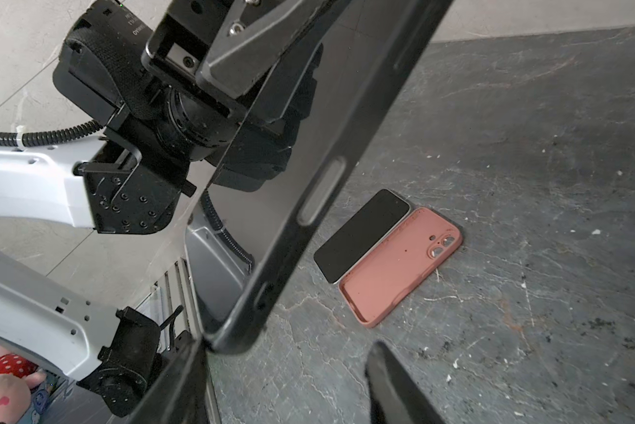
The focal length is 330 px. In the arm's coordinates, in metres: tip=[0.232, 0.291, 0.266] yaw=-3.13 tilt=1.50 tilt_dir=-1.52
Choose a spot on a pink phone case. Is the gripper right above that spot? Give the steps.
Pink phone case: at (425, 239)
Where the gripper would land: (283, 355)
Error right in the picture ≈ 0.046 m
Error up in the picture ≈ 0.240 m
Picture right, in the arm's axes = (cos(yaw), sin(yaw)) = (cos(-3.13), sin(-3.13)) = (-1.000, -0.012)
Picture up, in the arm's axes = (-sin(yaw), cos(yaw)) = (0.012, -1.000)
Move = error right × picture right + error up × picture up = 0.046 × (-1.000, -0.012) + 0.240 × (0.012, -1.000) = (-0.043, -0.241) m
New position = tip + move = (0.232, 0.291) + (-0.043, -0.241) = (0.189, 0.050) m
Distance to move = √((-0.043)² + (-0.241)²) = 0.245 m
Lined up (within 0.02 m)? 0.245 ≥ 0.02, so no
